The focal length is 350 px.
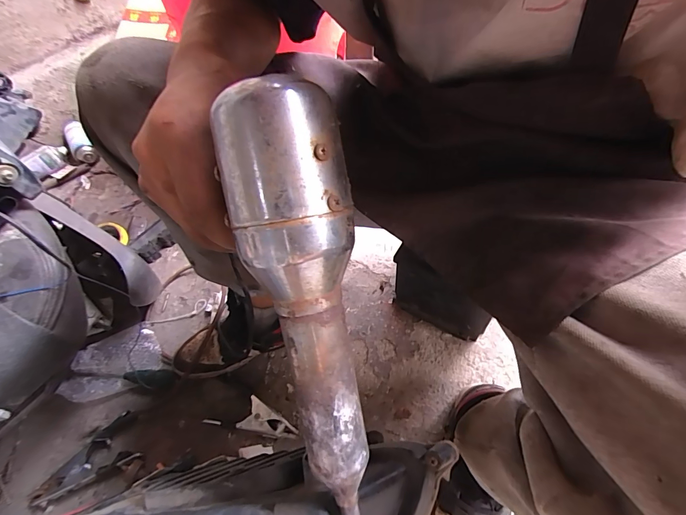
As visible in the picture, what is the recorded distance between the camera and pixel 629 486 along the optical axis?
16.4 cm

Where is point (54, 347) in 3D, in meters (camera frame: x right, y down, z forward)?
(-0.369, 0.115, 0.454)

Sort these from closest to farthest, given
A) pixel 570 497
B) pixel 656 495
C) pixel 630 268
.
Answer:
pixel 656 495 < pixel 570 497 < pixel 630 268

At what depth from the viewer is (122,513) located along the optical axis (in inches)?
12.71

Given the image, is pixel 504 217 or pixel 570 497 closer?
pixel 570 497

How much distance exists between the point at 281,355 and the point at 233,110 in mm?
563

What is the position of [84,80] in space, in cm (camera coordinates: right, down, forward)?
(-22.5, -15.4, 30.8)

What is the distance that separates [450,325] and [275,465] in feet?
1.450

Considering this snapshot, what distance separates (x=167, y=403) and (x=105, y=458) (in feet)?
0.382

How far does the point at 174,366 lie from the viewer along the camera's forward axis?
1.993ft

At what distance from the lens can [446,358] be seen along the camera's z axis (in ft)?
2.051

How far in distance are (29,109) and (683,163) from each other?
0.779 m

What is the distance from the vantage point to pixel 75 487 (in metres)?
0.547

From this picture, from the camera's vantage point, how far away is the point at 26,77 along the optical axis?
2.885ft

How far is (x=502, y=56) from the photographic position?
219 mm

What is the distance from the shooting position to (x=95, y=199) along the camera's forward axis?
0.912 meters

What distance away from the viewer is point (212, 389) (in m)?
0.625

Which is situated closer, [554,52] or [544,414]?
[554,52]

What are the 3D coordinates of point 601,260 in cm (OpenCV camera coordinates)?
(17.6, 0.2, 24.2)

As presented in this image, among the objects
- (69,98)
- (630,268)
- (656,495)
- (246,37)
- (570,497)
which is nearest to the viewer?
(656,495)

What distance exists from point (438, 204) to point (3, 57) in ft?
3.717

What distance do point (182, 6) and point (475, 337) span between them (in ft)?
2.346

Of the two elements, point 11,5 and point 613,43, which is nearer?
point 613,43
